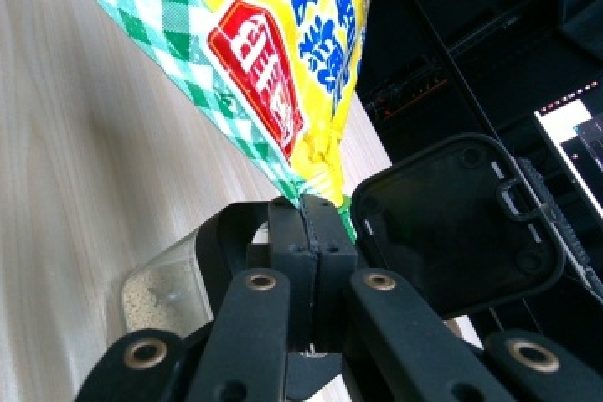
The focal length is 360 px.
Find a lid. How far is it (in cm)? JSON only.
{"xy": [453, 225], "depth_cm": 16.2}
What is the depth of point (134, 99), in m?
0.24
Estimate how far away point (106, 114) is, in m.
0.22
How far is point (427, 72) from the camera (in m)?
1.93
